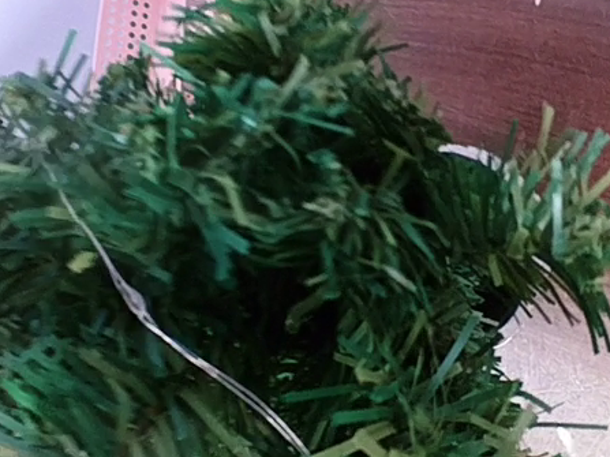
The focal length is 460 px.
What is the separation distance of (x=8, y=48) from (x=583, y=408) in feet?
2.558

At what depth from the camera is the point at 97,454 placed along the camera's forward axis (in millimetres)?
77

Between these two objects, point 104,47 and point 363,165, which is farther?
point 104,47

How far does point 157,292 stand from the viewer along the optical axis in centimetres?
9.5

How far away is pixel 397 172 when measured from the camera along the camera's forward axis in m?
0.109

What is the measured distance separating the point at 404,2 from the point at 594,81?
146 millimetres

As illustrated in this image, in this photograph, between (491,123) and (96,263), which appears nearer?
(96,263)

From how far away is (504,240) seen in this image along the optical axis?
0.108 m

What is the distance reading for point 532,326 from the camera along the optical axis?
24.5cm

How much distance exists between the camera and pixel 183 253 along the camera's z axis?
98 millimetres

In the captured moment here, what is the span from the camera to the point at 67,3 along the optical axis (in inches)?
23.19

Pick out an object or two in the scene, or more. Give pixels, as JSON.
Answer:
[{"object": "wire", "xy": [135, 302]}]

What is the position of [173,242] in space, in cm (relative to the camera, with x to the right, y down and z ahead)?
(-2.8, 0.3, 9.7)

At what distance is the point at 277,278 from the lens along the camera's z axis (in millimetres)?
105

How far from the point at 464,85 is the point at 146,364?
0.830ft

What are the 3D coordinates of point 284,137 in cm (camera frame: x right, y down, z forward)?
(-0.5, -2.1, 10.4)

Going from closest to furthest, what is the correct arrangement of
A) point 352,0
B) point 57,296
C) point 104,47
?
point 57,296
point 352,0
point 104,47
